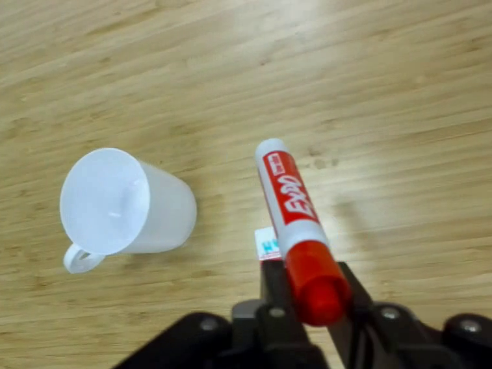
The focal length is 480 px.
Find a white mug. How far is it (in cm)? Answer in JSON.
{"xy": [128, 205], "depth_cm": 39.3}
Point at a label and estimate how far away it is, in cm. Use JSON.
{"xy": [281, 169], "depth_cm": 20.5}
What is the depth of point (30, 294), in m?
0.449
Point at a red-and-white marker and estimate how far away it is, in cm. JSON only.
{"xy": [322, 291], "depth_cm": 14.6}
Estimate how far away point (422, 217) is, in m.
0.326
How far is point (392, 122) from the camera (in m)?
0.336
